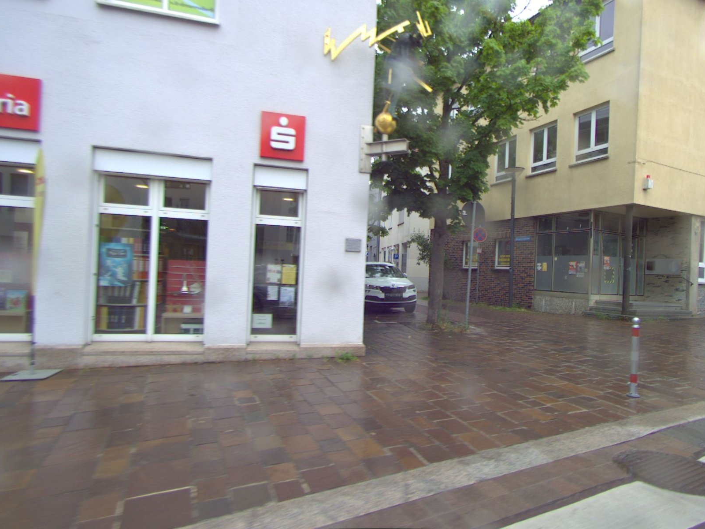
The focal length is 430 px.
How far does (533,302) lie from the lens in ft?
52.3

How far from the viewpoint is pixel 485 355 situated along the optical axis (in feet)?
59.5

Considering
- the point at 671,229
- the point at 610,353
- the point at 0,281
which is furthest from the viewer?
the point at 671,229

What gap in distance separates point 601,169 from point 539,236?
11.5 feet

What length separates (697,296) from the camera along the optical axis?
14.1 meters

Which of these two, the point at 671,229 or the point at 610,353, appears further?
the point at 671,229

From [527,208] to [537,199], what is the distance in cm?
54

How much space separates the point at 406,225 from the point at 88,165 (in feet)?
85.2

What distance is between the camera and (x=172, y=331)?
21.5 ft

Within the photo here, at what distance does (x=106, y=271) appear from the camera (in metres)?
6.47

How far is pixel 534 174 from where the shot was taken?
15804 mm

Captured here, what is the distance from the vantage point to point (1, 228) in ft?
32.9

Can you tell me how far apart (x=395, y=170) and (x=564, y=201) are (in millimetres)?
7378

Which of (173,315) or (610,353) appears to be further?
(173,315)

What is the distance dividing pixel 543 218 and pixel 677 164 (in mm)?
4540

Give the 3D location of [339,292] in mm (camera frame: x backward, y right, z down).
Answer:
(-6852, -193, 417)

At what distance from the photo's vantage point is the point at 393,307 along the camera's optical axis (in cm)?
1466

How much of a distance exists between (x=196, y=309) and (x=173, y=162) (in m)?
2.21

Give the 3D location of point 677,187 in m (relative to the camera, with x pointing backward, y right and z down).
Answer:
(-13.26, 10.42, -2.38)

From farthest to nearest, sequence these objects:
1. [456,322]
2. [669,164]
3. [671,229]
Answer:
[671,229] > [669,164] > [456,322]

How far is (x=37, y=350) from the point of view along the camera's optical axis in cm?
596

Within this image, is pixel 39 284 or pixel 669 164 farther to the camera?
pixel 669 164

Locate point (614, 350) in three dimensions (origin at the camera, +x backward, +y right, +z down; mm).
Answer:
(-5020, 3158, 993)
